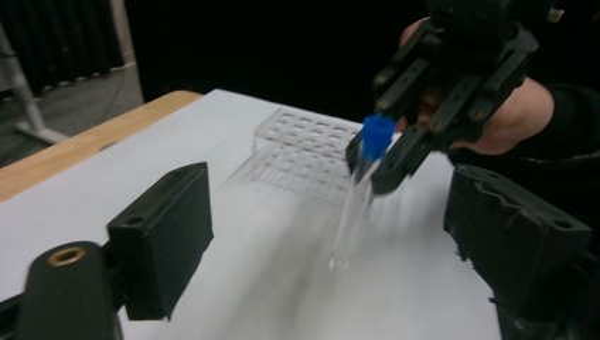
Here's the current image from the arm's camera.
> Let me know the depth of the spot at pixel (395,286). Use a full sentence.
The camera sees the spot at pixel (395,286) at a depth of 11.4 inches.
> Work out whether the spot at pixel (197,82) or the spot at pixel (95,184) is the more distant one. Use a full sentence.
Comparing the spot at pixel (197,82) with the spot at pixel (95,184), the object at greater depth is the spot at pixel (197,82).
> From where this photo was taken, how far away is the spot at pixel (319,244)? Use a full sentence.
Seen from the camera, the spot at pixel (319,244) lies at a depth of 12.7 inches.
> How far is the spot at pixel (113,163) from the spot at pixel (166,121)? Use a full sentence.
The direct distance between the spot at pixel (113,163) and the spot at pixel (166,121) works out to 5.3 inches.
> Could you estimate how far the spot at pixel (166,121) is from the camera? Use a full sentence.
Relative to the camera, the spot at pixel (166,121) sits at a depth of 20.2 inches.
